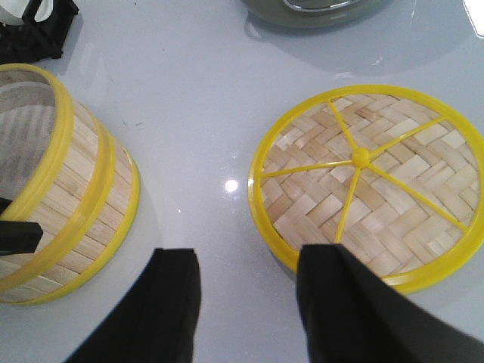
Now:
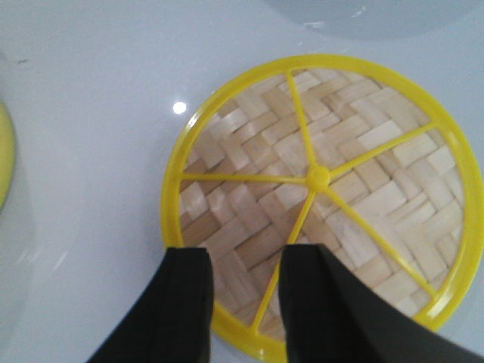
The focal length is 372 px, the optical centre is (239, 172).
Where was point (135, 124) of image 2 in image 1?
[221, 152]
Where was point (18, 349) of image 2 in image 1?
hidden
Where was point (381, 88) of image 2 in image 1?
[399, 100]
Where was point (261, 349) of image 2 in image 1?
hidden
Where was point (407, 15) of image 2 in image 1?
[412, 55]
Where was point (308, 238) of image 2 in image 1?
[360, 199]
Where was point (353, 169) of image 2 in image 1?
[386, 151]
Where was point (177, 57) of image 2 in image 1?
[246, 106]
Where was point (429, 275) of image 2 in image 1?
[458, 216]
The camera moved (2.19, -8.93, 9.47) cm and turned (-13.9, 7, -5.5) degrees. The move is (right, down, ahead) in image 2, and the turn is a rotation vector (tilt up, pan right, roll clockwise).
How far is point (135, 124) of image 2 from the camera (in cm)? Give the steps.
Same point in image 1: (221, 152)
Lens distortion: small
With the camera's turn undone = (221, 152) rotated by (13.9, -7, 5.5) degrees = (180, 53)
Disparity in y = 53 - 124 = -71 px
Pixels from centre = 53 - 172 = -119 px
Depth = (focal length * move down - pixels from centre * move ahead) / disparity = (372 * (-8.93) - (-119) * 9.47) / (-71) = (-3321.96 - (-1126.93)) / (-71) = -2195.03 / (-71) = 30.9 cm
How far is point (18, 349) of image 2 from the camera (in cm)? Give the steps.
Same point in image 1: hidden, so can't triangulate
Depth ≈ 26.3 cm
